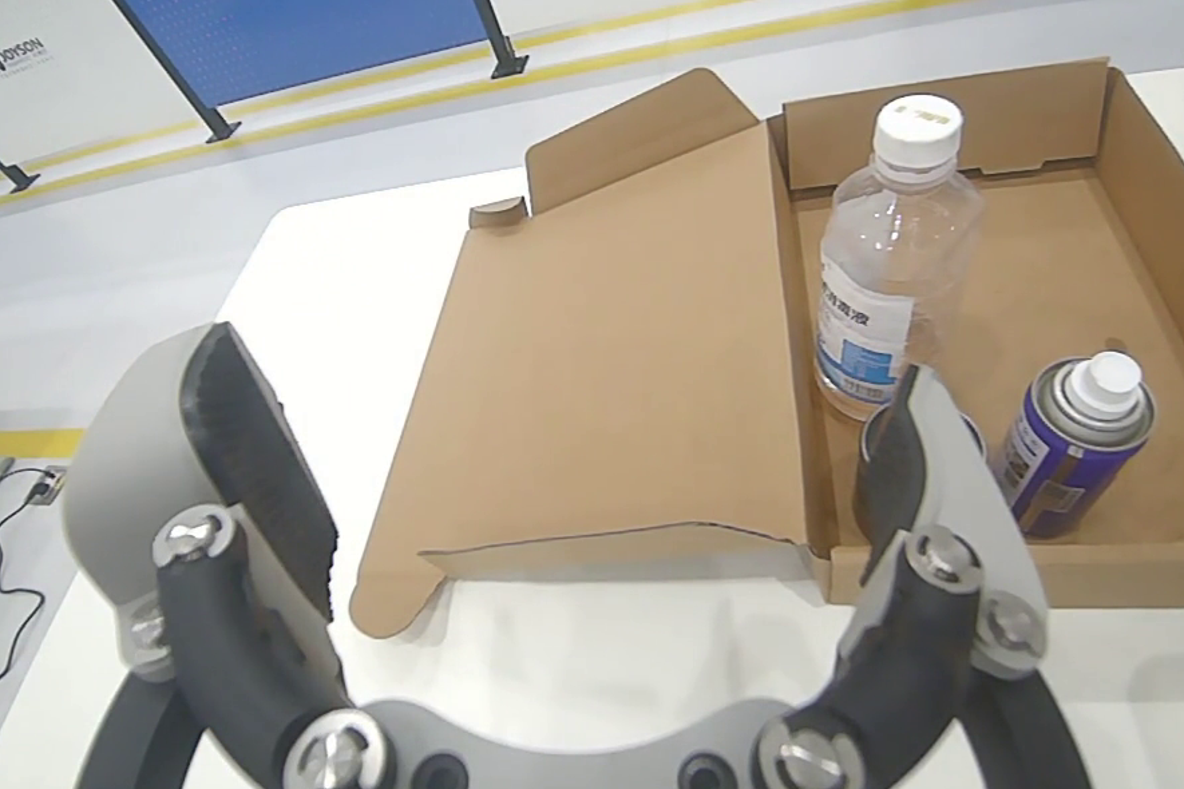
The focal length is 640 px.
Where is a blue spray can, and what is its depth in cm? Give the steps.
Pixel: (1070, 439)
Opposite edges: (1023, 400), (1115, 477)
Span in the image = sqrt((1115 - 1023)^2 + (477 - 400)^2) = 120 px
Physical span ≈ 4.5 cm
Depth = focal length * physical span / span in the image = 640 * 4.5 / 120 = 24.0 cm
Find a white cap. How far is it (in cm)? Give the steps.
Pixel: (918, 134)
Opposite edges: (874, 134), (961, 134)
Span in the image = 961 - 874 = 87 px
Physical span ≈ 3.0 cm
Depth = focal length * physical span / span in the image = 640 * 3.0 / 87 = 22.1 cm
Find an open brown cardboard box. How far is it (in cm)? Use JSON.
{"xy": [1105, 558], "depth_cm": 23.5}
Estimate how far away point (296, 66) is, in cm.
266.8
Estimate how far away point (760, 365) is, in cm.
33.3
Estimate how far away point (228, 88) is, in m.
2.80
